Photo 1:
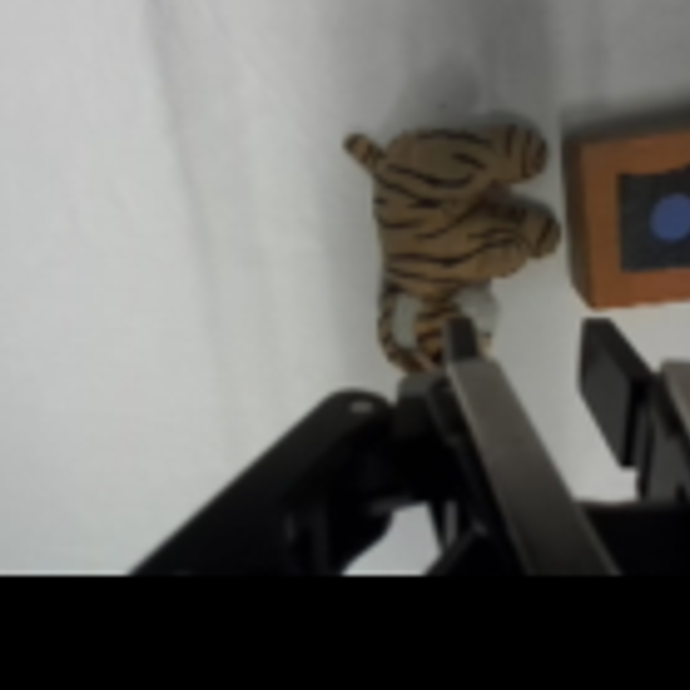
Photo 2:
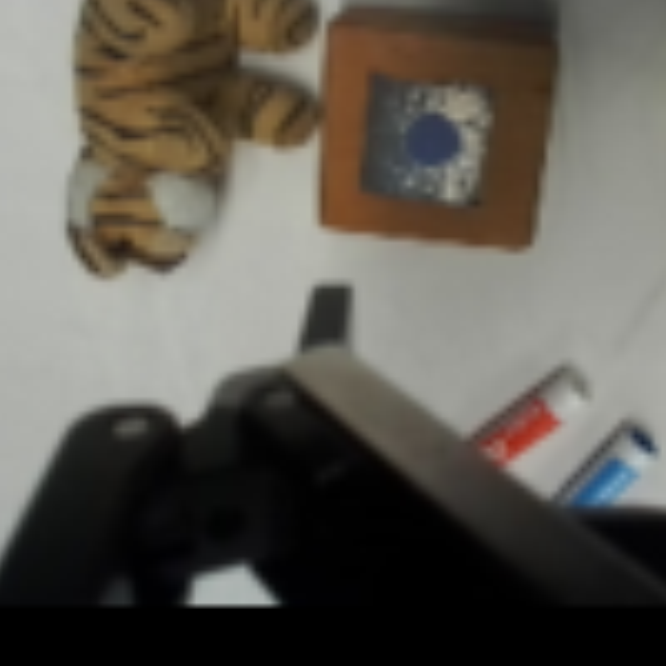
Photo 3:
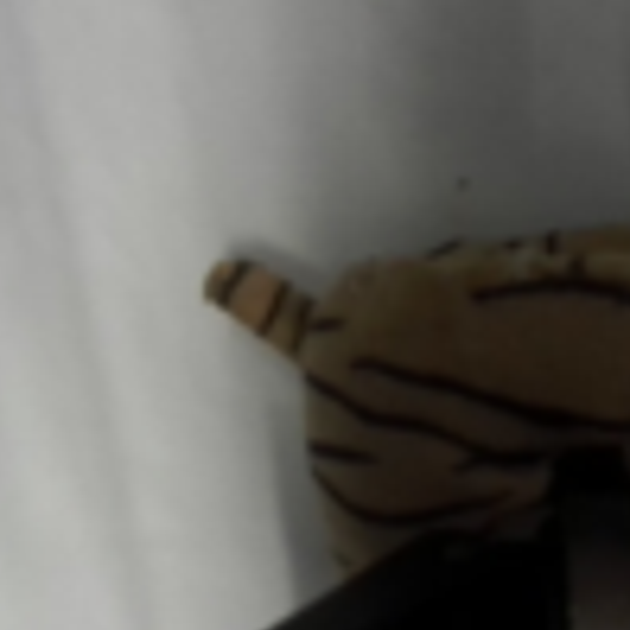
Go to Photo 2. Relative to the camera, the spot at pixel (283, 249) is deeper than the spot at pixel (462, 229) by 2.4 inches.
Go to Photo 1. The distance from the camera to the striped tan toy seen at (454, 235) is 10.6 inches.
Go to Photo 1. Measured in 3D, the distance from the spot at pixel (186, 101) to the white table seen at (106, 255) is 4.1 inches.
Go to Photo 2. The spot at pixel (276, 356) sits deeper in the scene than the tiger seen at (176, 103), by 4.9 inches.
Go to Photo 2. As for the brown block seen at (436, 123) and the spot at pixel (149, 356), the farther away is the spot at pixel (149, 356).
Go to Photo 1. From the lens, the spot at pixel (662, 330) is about 13.2 inches away.
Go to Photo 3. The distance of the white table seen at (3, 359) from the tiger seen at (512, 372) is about 4.7 inches.
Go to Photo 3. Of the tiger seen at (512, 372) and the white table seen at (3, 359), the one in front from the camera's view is the tiger.
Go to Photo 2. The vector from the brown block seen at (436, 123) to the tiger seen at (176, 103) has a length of 4.0 inches.
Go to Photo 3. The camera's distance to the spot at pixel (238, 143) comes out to 6.8 inches.
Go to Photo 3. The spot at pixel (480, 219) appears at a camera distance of 6.4 inches.
